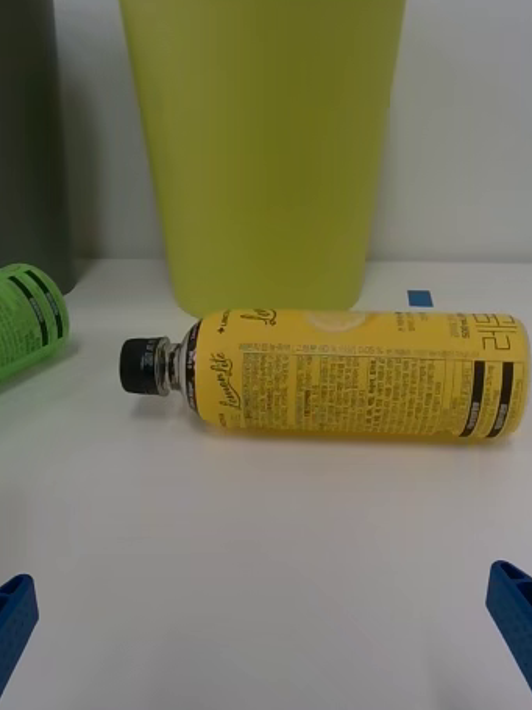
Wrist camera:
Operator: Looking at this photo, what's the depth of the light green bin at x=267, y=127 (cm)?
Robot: 39.7 centimetres.
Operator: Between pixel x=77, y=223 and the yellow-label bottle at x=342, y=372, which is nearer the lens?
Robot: The yellow-label bottle at x=342, y=372.
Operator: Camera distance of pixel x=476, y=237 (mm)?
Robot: 603 millimetres.
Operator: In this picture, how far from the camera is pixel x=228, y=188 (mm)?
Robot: 419 millimetres.
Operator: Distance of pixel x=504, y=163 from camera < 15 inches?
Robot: No.
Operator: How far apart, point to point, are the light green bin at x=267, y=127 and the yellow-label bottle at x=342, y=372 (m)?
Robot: 0.185 metres.
